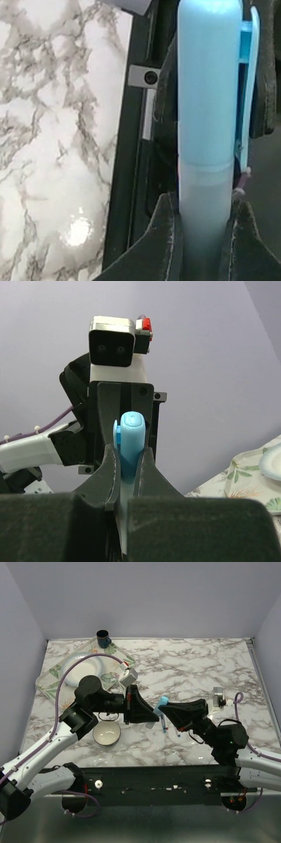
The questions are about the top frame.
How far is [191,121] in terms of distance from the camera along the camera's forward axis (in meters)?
0.11

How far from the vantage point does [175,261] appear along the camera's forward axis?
0.09 m

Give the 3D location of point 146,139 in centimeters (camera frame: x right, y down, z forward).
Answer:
(1.0, -0.1, 60.6)

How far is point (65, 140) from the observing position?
55.6 centimetres

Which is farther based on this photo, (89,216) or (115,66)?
(115,66)

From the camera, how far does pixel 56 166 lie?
53.1cm

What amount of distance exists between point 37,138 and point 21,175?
0.05 m

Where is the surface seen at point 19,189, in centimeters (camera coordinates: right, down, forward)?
(-11.9, 4.9, 49.8)

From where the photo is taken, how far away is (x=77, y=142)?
0.56m

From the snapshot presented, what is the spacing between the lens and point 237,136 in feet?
0.40

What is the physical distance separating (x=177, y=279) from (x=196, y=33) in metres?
0.05

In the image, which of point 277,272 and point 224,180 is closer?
point 277,272

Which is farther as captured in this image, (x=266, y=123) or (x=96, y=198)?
(x=96, y=198)

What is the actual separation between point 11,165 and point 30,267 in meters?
0.11

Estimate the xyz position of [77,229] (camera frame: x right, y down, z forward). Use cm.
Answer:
(-6.2, 9.1, 49.5)

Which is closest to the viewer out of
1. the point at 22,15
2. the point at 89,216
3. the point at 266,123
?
the point at 266,123

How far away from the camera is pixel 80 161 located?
21.46 inches

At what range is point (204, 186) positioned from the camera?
11.6cm

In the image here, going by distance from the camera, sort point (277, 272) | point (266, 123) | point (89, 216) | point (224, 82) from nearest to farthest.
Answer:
point (277, 272), point (224, 82), point (266, 123), point (89, 216)

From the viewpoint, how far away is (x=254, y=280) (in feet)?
0.26

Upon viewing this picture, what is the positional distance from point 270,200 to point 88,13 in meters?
0.38

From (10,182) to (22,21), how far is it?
9.51 inches

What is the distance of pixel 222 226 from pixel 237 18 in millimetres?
49
